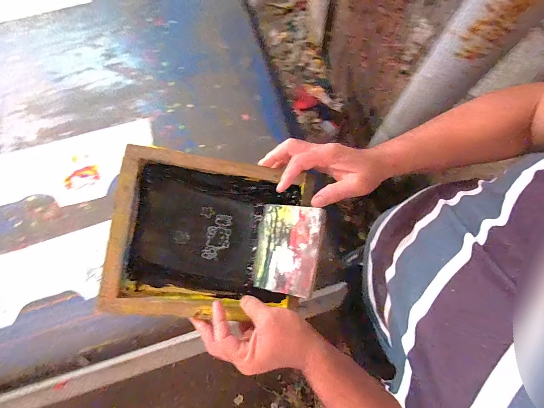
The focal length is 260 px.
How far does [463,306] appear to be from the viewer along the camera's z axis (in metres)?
0.236

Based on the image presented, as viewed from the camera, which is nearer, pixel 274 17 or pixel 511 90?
pixel 511 90

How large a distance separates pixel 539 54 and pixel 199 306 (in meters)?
0.767

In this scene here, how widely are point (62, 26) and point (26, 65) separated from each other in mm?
127

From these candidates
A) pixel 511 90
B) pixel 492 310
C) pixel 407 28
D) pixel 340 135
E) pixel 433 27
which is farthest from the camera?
pixel 340 135

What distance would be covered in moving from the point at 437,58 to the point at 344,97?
1.045 m

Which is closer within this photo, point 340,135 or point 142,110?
point 142,110

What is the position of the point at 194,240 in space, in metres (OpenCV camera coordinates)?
(-0.119, 0.056, 0.408)

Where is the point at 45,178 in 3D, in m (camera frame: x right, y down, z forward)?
(-0.472, -0.052, 0.557)

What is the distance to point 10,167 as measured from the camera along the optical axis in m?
0.568

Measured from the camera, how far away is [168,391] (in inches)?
53.57

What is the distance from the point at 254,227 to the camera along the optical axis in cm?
41.7

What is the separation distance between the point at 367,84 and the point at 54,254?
1275 millimetres

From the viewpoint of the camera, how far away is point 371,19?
3.519ft

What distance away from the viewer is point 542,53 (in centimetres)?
50.0

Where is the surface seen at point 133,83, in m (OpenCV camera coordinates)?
(-0.316, -0.275, 0.606)

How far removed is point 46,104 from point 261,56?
50.0cm

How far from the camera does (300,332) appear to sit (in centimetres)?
34.1

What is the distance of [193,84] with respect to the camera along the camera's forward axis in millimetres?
602

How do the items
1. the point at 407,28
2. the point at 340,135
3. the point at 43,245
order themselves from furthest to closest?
the point at 340,135 > the point at 407,28 > the point at 43,245

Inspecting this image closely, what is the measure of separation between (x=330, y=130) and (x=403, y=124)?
90.6cm

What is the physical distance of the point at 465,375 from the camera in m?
0.206

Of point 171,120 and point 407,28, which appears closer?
point 171,120
